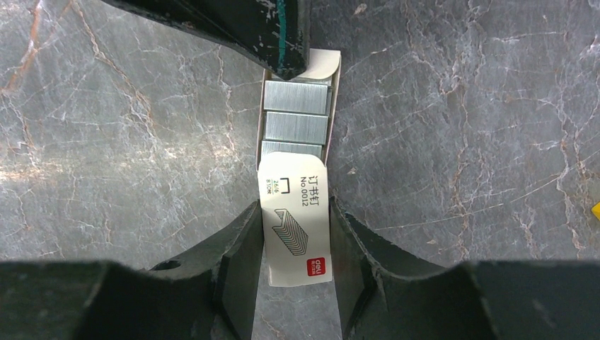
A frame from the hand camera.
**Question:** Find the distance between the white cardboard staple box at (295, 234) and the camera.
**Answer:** Approximately 5.4 inches

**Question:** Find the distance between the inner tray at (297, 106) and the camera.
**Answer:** Approximately 5.1 inches

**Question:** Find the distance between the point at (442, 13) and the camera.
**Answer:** Approximately 5.3 inches

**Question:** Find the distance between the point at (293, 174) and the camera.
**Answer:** Approximately 5.2 inches

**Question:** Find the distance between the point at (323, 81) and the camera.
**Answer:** Approximately 5.1 inches

